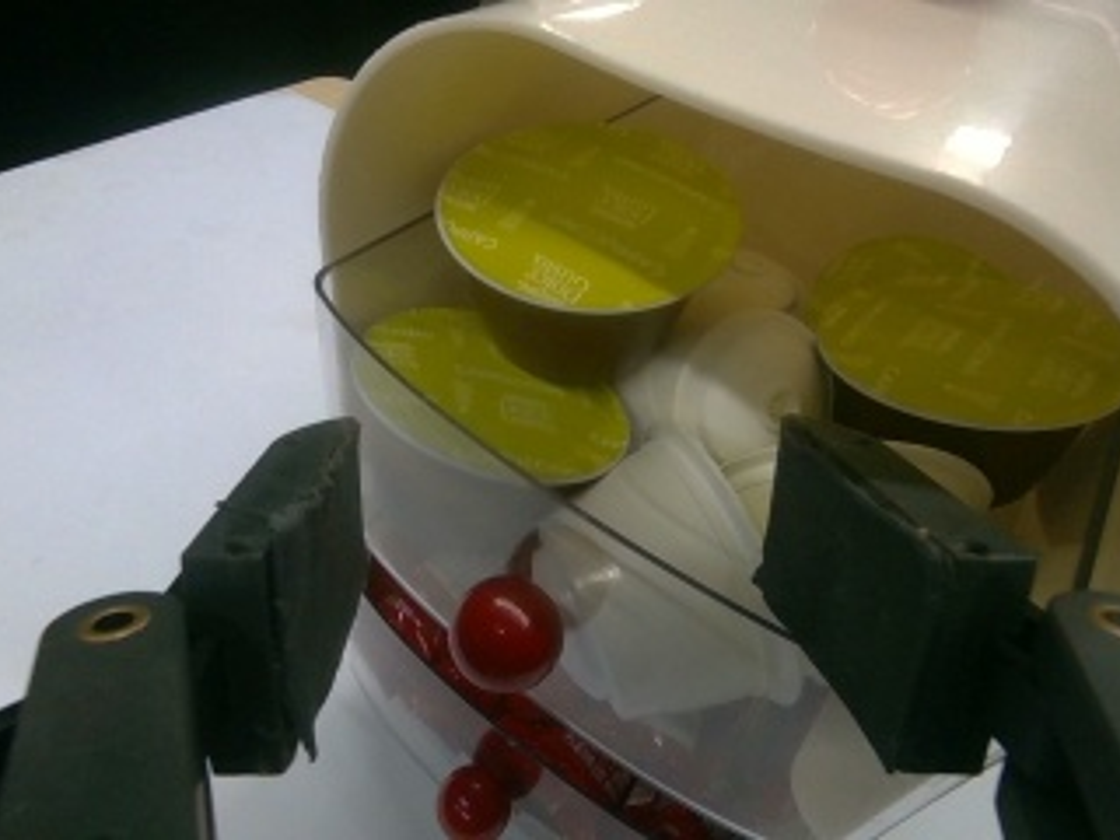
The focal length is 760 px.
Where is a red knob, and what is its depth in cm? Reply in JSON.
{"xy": [509, 631], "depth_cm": 9.2}
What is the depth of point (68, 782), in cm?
4.9
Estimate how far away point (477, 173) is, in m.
0.136
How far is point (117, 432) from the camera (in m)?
0.315
